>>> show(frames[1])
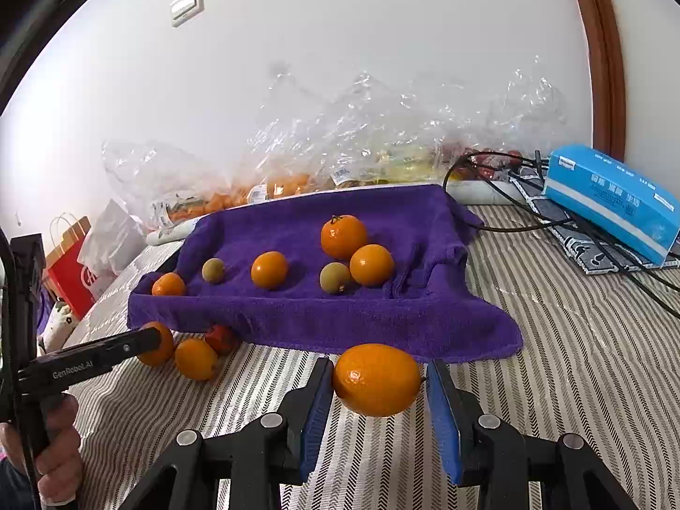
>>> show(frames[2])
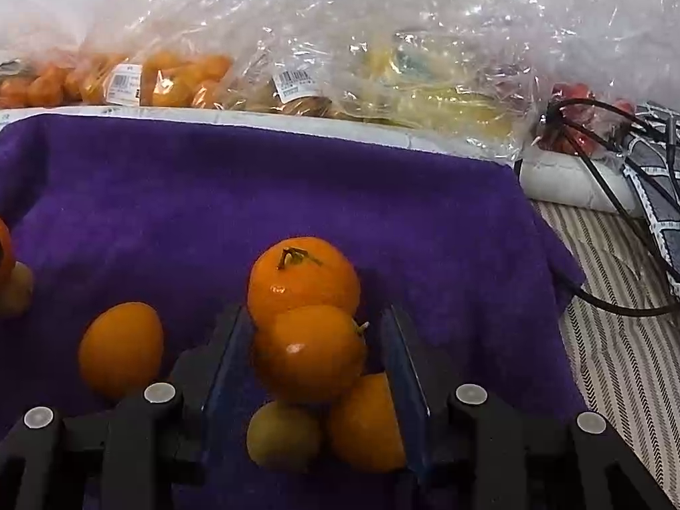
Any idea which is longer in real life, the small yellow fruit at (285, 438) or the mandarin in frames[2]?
mandarin
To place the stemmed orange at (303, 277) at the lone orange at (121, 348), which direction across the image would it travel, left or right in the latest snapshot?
left
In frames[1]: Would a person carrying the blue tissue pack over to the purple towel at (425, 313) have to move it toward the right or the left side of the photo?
left
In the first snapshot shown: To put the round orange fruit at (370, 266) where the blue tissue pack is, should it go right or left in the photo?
right
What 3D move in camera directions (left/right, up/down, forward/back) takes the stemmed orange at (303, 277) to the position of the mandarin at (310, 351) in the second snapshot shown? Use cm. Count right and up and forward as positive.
(+0, -2, -3)
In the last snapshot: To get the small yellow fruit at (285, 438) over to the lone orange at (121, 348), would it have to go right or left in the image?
left
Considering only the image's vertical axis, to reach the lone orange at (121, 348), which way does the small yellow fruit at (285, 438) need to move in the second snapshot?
up
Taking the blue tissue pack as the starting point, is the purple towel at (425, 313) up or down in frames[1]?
down
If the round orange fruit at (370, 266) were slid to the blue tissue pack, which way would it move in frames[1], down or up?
up
